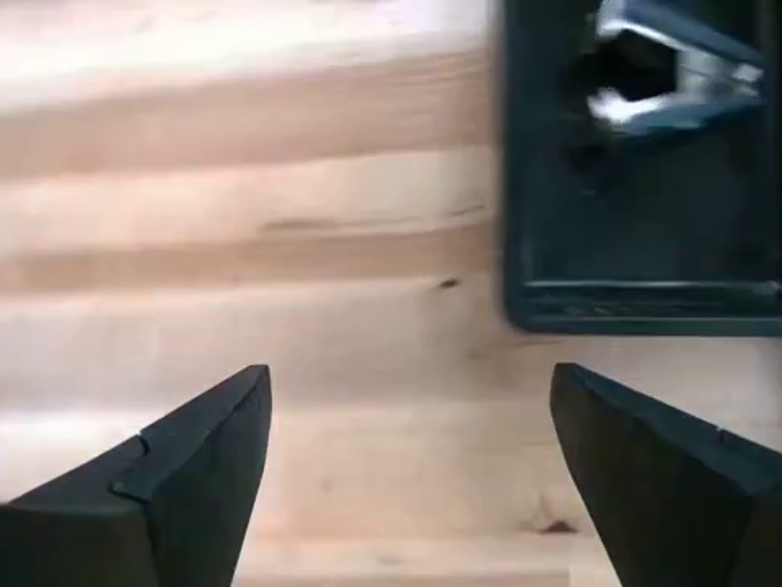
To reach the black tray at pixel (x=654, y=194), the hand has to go right.
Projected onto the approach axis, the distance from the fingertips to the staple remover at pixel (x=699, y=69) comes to 9.5 centimeters.
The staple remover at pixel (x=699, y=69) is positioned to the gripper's right.
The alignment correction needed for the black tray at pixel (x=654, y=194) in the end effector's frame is 8.8 centimeters right and 2.5 centimeters up.
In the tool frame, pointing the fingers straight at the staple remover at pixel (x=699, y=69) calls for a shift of 10.1 centimeters right and 6.6 centimeters up.
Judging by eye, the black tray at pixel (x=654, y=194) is 18.0 centimeters from the camera.
